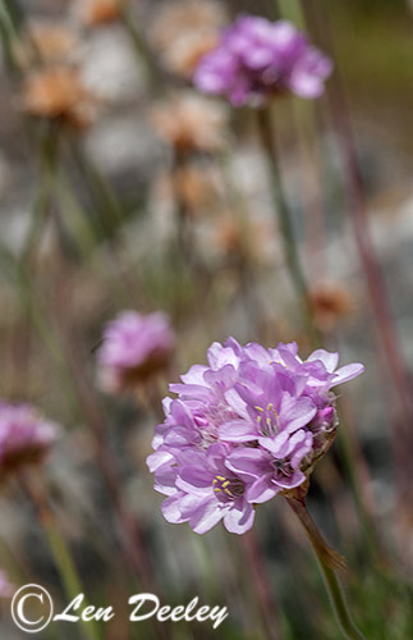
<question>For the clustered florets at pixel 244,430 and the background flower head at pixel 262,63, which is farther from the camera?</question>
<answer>The background flower head.</answer>
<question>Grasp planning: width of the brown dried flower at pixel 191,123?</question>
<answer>0.015 metres.</answer>
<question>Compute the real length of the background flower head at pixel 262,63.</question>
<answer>0.021 metres.</answer>
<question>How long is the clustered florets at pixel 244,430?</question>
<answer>0.025 metres.</answer>
